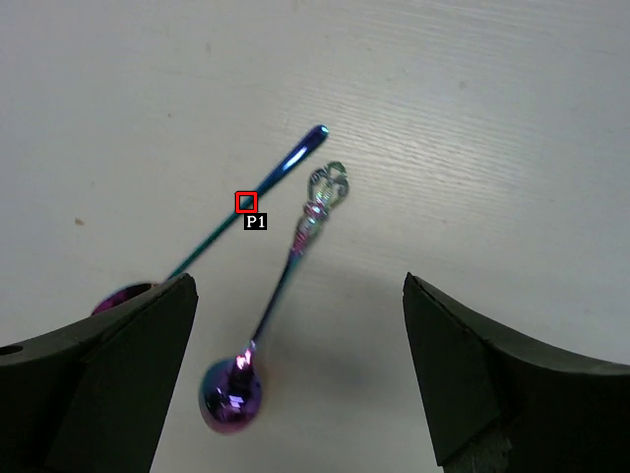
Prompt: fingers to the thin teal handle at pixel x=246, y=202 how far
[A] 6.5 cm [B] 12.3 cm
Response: [B] 12.3 cm

